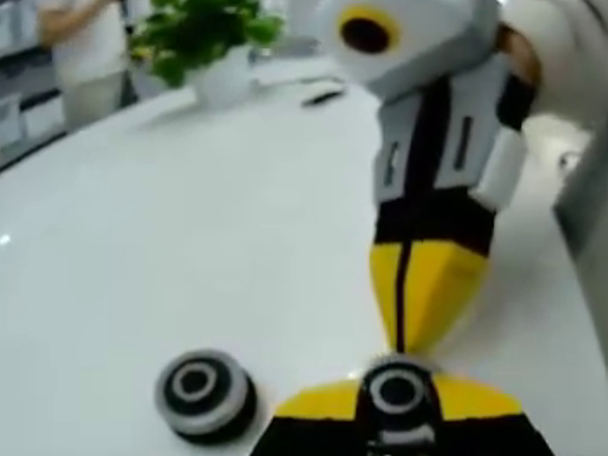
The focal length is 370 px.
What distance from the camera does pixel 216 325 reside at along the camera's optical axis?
19.4cm

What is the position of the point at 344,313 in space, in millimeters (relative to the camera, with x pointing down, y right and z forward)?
(44, 20, 187)

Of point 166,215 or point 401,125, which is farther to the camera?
point 166,215

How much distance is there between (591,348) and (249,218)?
252mm

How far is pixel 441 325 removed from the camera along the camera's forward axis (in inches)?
5.16

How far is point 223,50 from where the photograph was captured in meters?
0.710

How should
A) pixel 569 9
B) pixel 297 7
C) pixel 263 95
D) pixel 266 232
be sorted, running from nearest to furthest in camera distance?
pixel 569 9
pixel 266 232
pixel 263 95
pixel 297 7

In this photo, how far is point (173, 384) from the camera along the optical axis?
0.137 metres

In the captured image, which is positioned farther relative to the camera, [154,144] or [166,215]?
[154,144]

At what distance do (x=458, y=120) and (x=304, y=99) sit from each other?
1.998 ft

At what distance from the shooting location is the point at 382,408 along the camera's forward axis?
111 mm

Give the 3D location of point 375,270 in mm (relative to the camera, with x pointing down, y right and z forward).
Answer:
(19, 31, 159)

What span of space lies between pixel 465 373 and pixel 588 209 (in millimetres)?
171

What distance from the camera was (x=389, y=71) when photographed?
0.513 ft

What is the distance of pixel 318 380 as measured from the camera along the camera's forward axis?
0.503ft

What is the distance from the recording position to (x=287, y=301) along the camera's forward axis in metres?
0.203

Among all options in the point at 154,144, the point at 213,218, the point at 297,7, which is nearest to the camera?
the point at 213,218

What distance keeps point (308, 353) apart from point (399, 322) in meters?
0.051

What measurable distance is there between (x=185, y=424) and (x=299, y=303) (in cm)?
9.7

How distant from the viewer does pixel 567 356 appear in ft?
0.420

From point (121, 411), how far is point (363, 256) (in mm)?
169

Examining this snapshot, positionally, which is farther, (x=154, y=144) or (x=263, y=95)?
(x=263, y=95)

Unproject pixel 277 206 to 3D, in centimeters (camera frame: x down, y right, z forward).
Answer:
(-1.8, -2.3, 30.6)
